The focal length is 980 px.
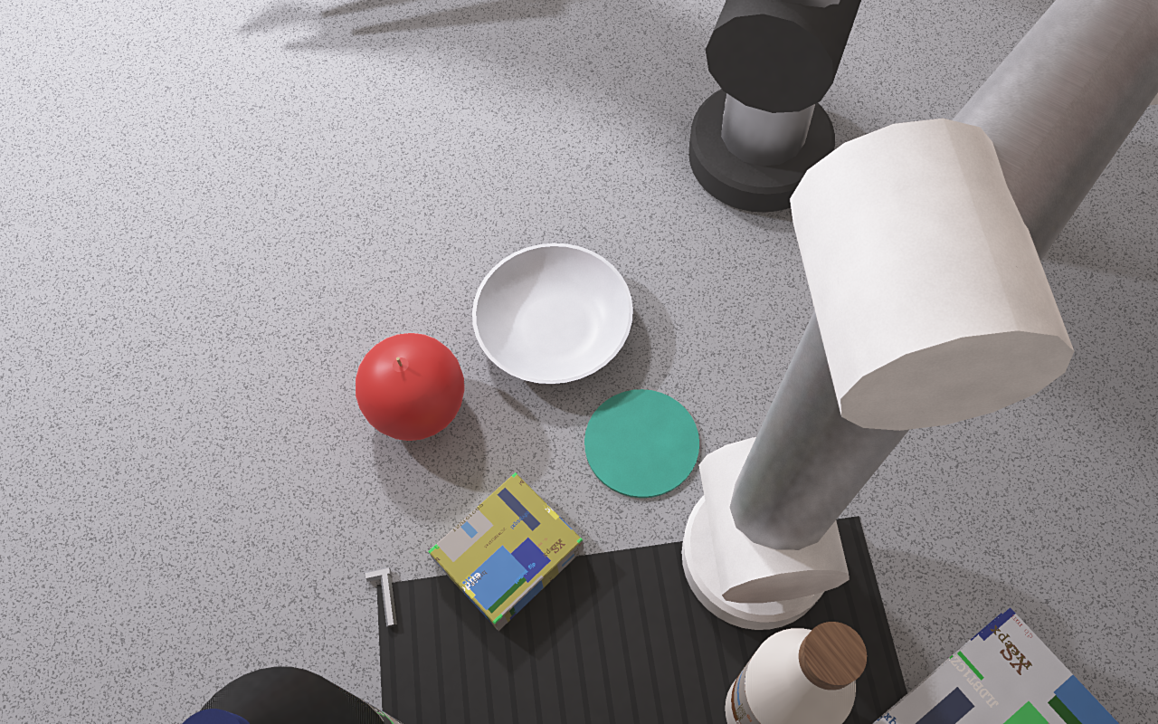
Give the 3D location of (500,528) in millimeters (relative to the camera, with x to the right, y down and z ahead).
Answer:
(-57, 123, 718)

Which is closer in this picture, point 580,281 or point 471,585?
point 471,585

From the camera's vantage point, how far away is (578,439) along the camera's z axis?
2.549 ft

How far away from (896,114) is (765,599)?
49.6 centimetres

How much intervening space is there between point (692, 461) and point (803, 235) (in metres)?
0.40

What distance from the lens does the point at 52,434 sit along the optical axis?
794 mm

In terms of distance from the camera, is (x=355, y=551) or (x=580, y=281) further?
(x=580, y=281)

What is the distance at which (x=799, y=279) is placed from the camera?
835 mm

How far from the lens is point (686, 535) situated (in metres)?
0.71

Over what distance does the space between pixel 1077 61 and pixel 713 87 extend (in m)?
0.55

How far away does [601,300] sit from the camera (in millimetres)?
822

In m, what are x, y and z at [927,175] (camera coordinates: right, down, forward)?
(0.124, -0.066, 0.348)

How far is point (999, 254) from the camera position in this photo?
334mm

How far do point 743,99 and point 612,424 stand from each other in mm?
274

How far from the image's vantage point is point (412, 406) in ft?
2.37

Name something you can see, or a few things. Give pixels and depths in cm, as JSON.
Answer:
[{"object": "coaster", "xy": [641, 443], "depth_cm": 76.9}, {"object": "hex key", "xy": [386, 593], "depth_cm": 72.0}]

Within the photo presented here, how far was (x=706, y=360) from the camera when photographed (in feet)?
2.64

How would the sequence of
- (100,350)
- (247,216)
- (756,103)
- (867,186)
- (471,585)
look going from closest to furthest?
(867,186)
(471,585)
(756,103)
(100,350)
(247,216)
